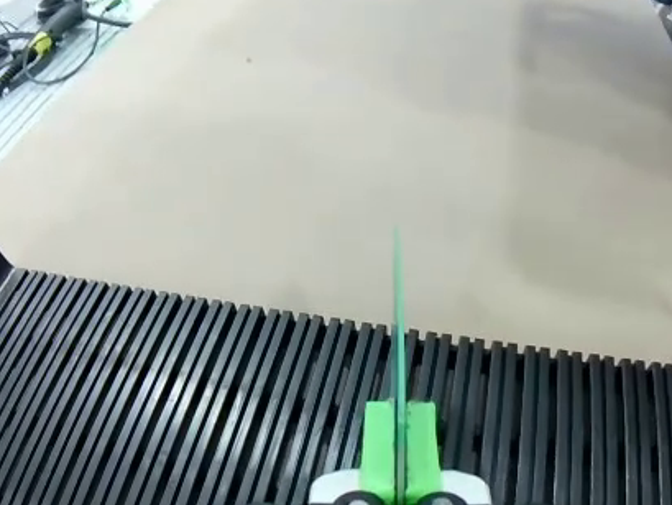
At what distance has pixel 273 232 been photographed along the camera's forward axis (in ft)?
1.20

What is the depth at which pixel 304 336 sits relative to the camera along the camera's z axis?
11.28 inches

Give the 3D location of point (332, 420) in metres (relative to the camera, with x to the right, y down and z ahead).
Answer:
(-0.002, 0.074, 0.255)

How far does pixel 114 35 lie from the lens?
942 millimetres

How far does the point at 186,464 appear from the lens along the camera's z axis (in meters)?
0.24

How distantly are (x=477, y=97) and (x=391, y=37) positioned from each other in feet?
0.44

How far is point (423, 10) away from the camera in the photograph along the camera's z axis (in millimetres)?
582

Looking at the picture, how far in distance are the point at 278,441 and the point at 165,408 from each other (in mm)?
58

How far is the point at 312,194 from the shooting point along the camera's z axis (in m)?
0.39

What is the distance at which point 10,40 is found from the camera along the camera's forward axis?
98.5cm

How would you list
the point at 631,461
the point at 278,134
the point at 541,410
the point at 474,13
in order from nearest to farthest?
the point at 631,461
the point at 541,410
the point at 278,134
the point at 474,13

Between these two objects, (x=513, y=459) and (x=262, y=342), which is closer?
(x=513, y=459)

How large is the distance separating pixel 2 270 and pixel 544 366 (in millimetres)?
315

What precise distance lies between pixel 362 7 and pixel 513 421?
0.49 meters

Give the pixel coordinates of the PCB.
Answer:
(400, 339)

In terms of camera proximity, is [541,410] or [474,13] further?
[474,13]

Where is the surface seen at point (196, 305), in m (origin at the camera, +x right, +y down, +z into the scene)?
(-0.073, 0.027, 0.302)

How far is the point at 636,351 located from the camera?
0.914ft
